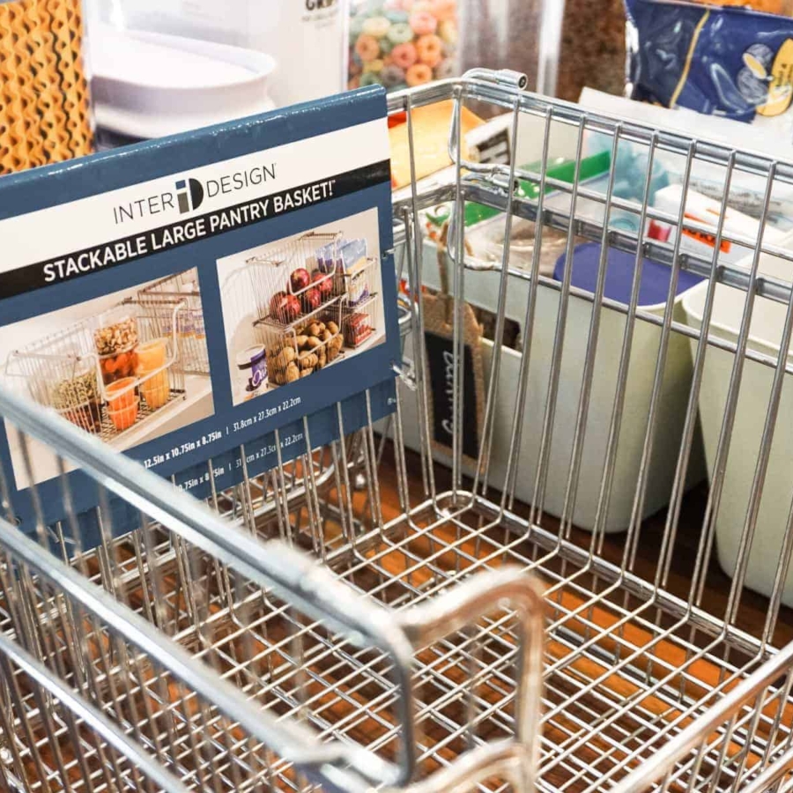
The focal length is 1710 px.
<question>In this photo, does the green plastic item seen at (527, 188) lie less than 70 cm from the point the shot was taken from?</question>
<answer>no</answer>
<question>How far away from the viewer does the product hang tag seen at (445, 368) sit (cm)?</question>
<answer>around 122 cm</answer>
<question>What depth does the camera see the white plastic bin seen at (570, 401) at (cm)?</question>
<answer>around 117 cm</answer>
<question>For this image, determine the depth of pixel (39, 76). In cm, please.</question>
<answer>around 101 cm</answer>
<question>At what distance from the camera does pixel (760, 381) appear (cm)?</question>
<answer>around 108 cm</answer>
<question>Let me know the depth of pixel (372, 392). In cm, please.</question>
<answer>around 107 cm</answer>
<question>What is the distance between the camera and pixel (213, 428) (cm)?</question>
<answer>around 99 cm</answer>
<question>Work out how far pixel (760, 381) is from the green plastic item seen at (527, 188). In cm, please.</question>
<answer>around 26 cm</answer>
